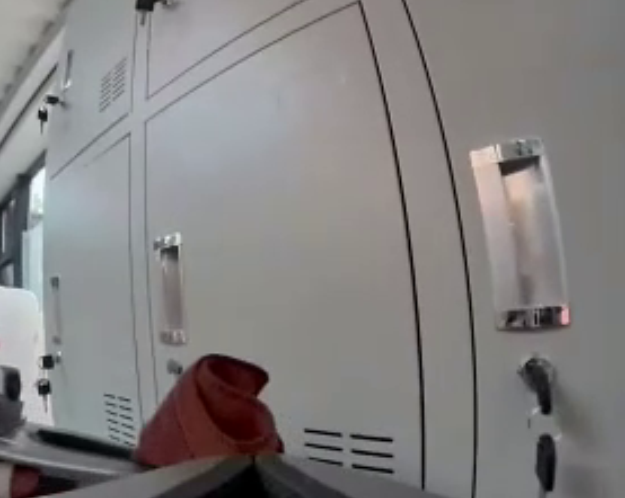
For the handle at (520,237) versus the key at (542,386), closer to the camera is the key.
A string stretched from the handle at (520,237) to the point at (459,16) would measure 15.2 centimetres.
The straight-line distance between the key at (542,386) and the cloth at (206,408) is 16.0 centimetres.
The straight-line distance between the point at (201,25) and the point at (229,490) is 41.0 centimetres.
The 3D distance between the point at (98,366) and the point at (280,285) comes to 29.8 centimetres.
